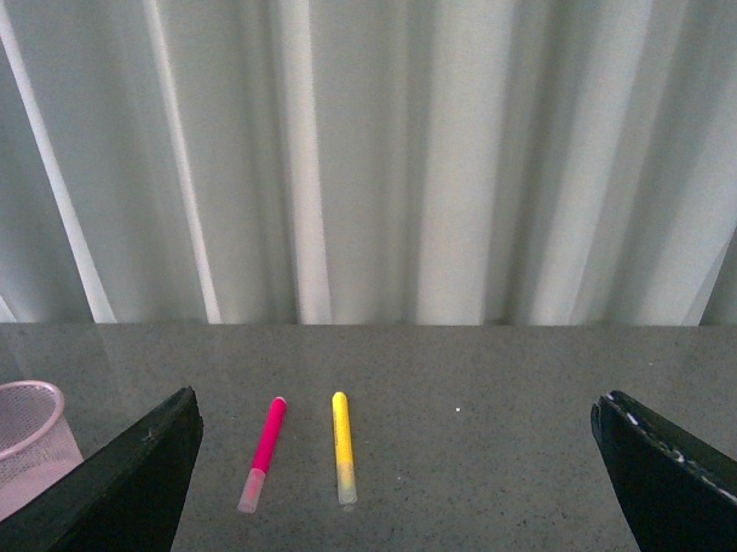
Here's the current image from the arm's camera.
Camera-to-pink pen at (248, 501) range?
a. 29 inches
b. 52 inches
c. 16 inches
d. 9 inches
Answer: c
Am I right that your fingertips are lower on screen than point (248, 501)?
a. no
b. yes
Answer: a
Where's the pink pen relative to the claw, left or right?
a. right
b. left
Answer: b
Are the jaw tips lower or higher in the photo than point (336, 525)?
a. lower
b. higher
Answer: b
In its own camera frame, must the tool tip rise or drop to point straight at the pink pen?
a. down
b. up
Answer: a
